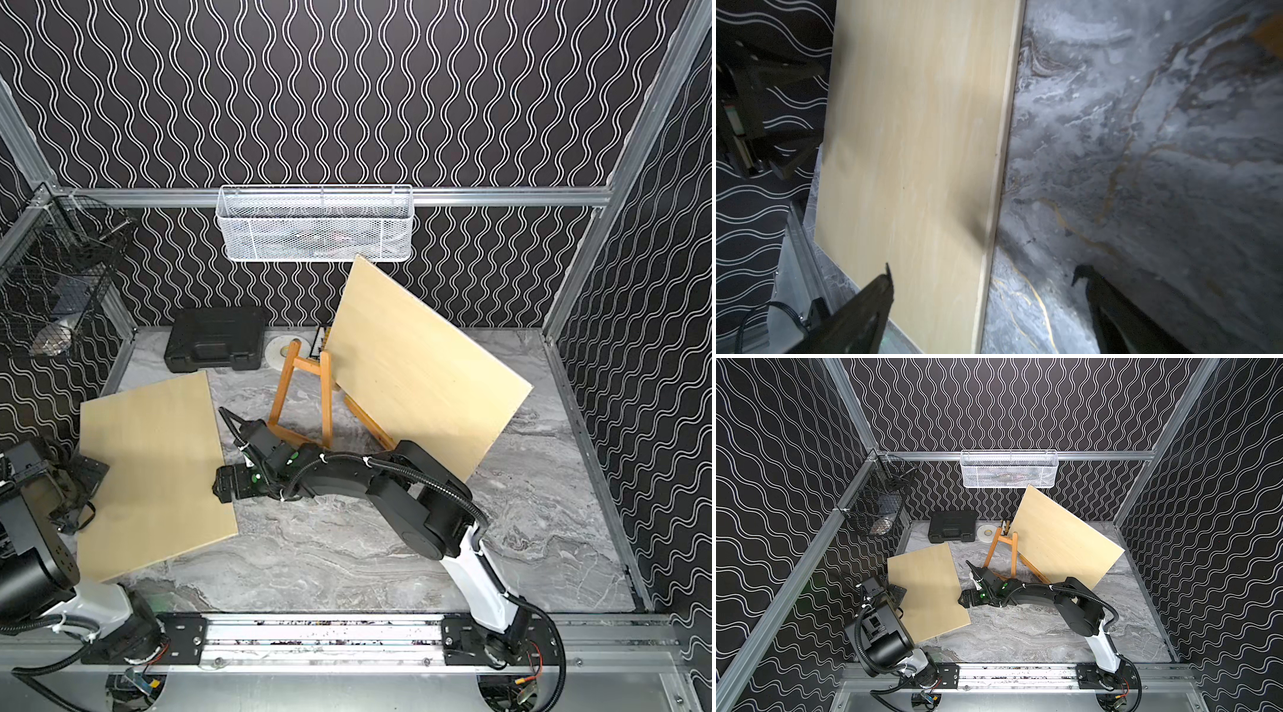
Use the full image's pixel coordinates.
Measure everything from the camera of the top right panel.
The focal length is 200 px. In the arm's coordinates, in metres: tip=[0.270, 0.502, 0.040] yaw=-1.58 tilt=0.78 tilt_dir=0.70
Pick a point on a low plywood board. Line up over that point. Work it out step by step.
Low plywood board: at (912, 147)
Going straight down, the gripper lands at: (1015, 269)
Offset right in the picture ≈ -0.097 m
Offset up in the picture ≈ 0.078 m
Picture right, in the arm's axes = (cos(yaw), sin(yaw)) = (cos(-1.58), sin(-1.58)) = (-0.009, -1.000)
Picture up, in the arm's axes = (-sin(yaw), cos(yaw)) = (1.000, -0.009)
Move = offset right * picture right + offset up * picture up = -0.097 * (-0.009, -1.000) + 0.078 * (1.000, -0.009) = (0.079, 0.096) m
Goal = tip + move = (0.270, 0.502) + (0.079, 0.096) = (0.349, 0.598) m
Distance to move = sqrt(0.079^2 + 0.096^2) = 0.124 m
Already lined up (within 0.02 m)? 0.124 >= 0.02, so no
